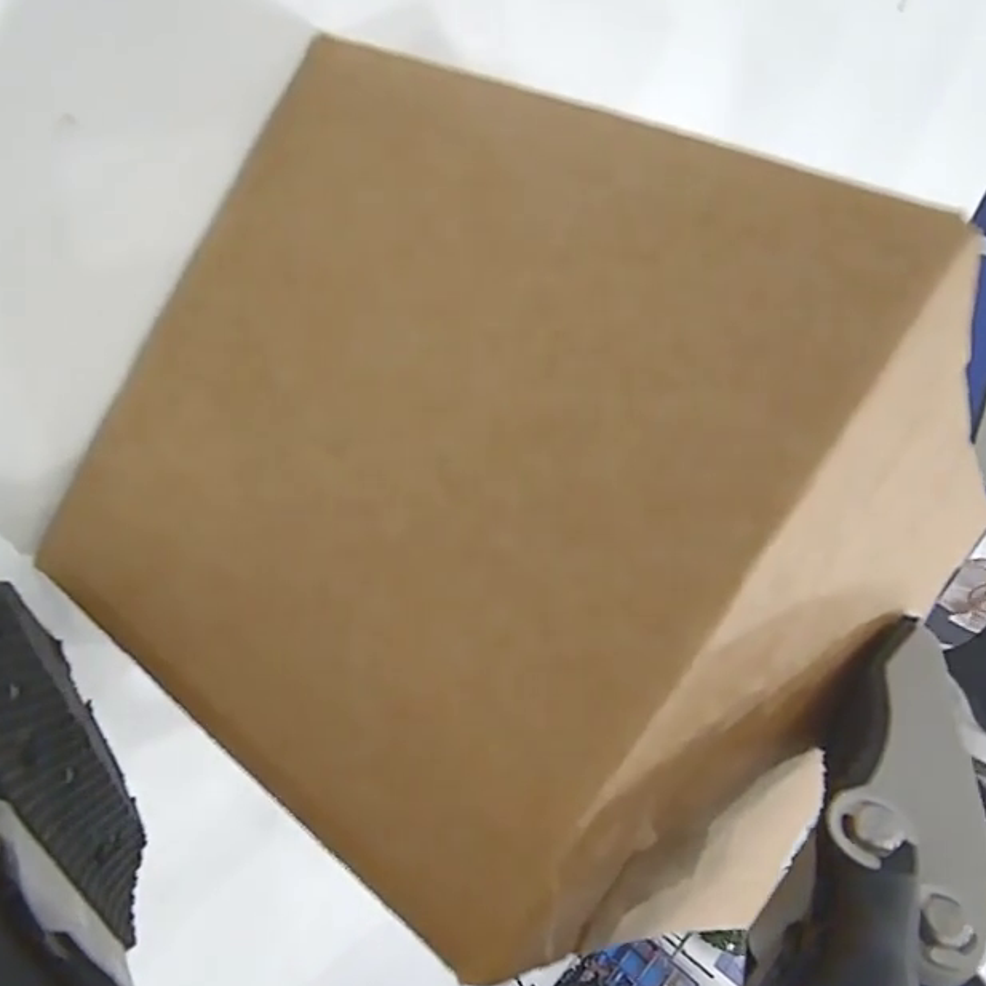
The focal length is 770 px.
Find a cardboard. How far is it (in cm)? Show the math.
Location: (524, 446)
Edges: (332, 850), (724, 148)
Size in the image = √((724 − 332)² + (850 − 148)²) = 804 px
Actual size ≈ 8.3 cm
Distance = focal length × actual size ÷ size in the image = 770 × 8.3 ÷ 804 = 7.9 cm
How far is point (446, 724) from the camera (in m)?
0.078
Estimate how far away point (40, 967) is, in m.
0.067
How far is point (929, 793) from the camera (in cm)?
8.9
